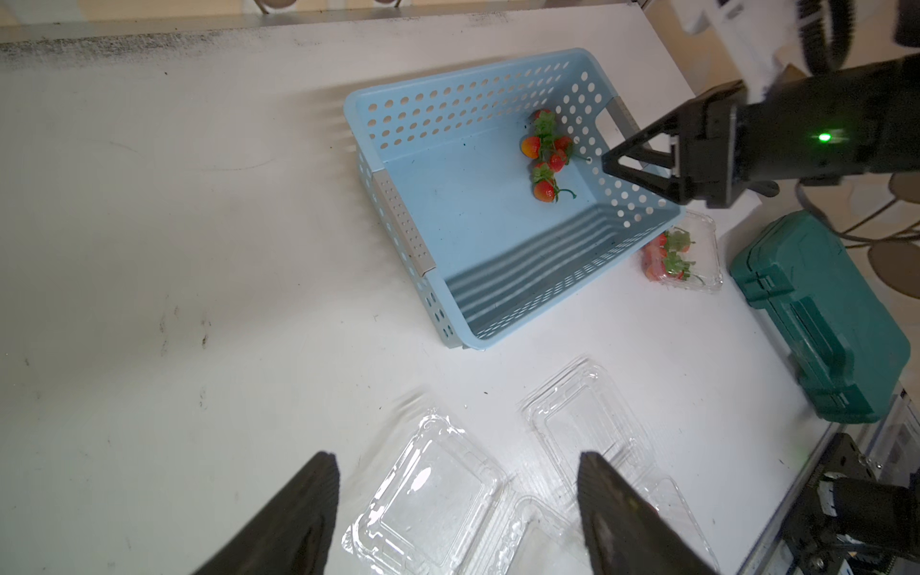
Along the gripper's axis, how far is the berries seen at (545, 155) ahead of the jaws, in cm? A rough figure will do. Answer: ~36 cm.
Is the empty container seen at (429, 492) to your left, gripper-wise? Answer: Yes.
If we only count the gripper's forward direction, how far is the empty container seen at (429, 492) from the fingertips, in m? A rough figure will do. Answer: ~0.10 m.
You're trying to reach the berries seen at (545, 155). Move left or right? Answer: Right.
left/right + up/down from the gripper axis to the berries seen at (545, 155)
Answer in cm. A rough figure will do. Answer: 11 cm to the right, 4 cm up.
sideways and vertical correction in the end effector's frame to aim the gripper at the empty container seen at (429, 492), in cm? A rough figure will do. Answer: 2 cm to the left, 17 cm down.
